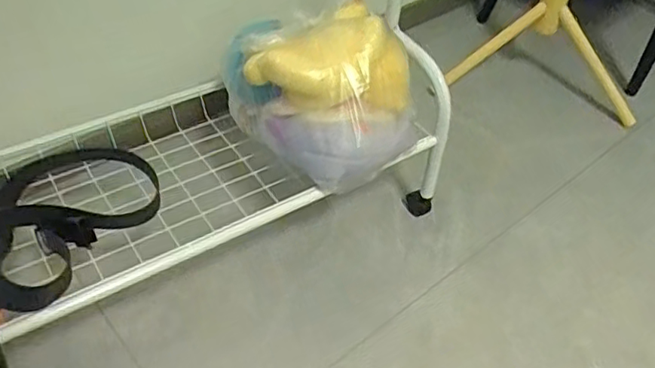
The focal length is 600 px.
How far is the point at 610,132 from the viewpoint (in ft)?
4.09

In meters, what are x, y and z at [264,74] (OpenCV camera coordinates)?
(-0.080, -0.141, 0.764)

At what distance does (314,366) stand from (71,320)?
1.195 ft

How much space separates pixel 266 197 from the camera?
87.6 centimetres

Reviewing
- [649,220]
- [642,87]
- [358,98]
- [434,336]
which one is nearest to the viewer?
[358,98]

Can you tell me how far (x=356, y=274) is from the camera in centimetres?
95.2

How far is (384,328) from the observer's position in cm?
89.1

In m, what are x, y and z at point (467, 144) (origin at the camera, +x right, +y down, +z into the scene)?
(0.274, -0.078, 1.155)

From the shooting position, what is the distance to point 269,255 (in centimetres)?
96.4

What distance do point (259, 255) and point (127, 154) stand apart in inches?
10.15

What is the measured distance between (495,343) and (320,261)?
293 mm

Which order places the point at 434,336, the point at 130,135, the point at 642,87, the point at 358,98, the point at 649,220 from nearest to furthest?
the point at 358,98 < the point at 434,336 < the point at 130,135 < the point at 649,220 < the point at 642,87

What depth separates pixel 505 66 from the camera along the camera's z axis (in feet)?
4.42

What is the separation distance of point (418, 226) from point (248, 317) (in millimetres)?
332

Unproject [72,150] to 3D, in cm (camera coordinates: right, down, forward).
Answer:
(-36.8, -4.8, 86.9)

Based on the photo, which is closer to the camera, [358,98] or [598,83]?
[358,98]

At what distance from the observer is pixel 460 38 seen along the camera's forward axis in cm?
155.3

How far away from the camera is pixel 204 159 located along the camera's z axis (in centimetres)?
92.4

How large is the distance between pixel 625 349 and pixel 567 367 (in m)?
0.10

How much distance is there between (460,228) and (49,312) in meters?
0.64

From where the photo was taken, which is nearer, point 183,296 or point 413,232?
point 183,296

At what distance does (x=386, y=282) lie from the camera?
0.95 metres

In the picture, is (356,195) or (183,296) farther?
(356,195)
